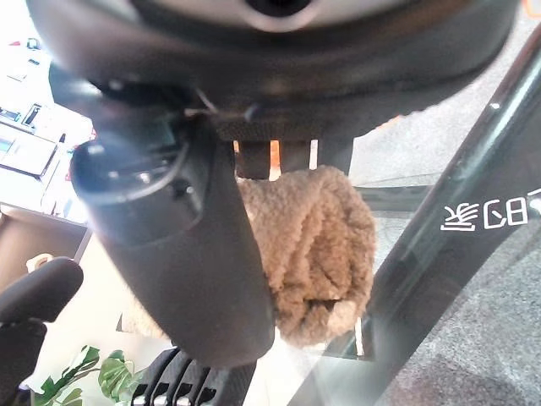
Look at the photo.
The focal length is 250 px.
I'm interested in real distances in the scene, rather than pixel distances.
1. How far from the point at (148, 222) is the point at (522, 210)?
9 in
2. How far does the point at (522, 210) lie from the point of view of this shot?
6 in
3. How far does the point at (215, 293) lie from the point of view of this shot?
3 in
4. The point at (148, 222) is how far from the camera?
2 in
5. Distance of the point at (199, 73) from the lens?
2 in
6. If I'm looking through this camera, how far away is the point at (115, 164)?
2 in
